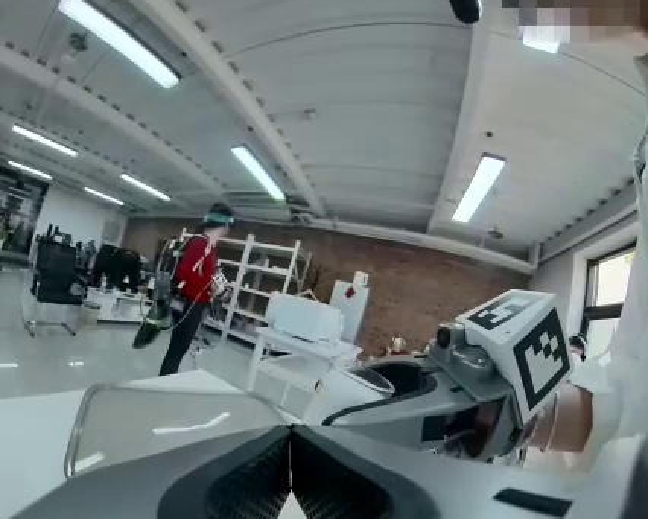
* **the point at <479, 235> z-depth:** 370.8 centimetres
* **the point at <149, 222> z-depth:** 478.2 centimetres
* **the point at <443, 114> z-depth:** 196.6 centimetres
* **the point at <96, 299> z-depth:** 227.1 centimetres
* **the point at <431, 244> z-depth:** 377.4 centimetres
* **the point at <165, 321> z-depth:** 131.3 centimetres
